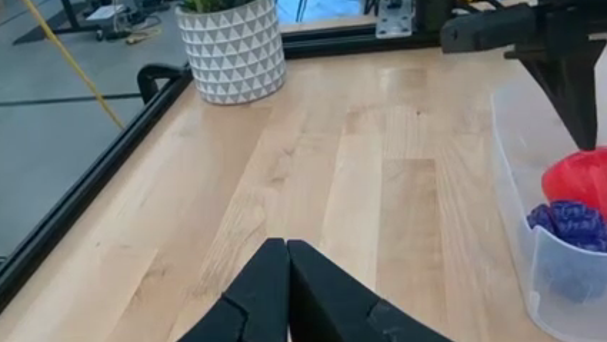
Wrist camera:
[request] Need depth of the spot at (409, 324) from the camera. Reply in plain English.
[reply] The depth is 2.7 in.
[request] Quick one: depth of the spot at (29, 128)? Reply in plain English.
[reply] Maybe 106.7 in.
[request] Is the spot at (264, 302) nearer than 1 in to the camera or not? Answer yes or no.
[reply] No
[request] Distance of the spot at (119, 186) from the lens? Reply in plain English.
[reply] Close to 19.3 in.
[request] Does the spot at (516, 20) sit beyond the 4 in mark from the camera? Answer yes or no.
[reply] Yes
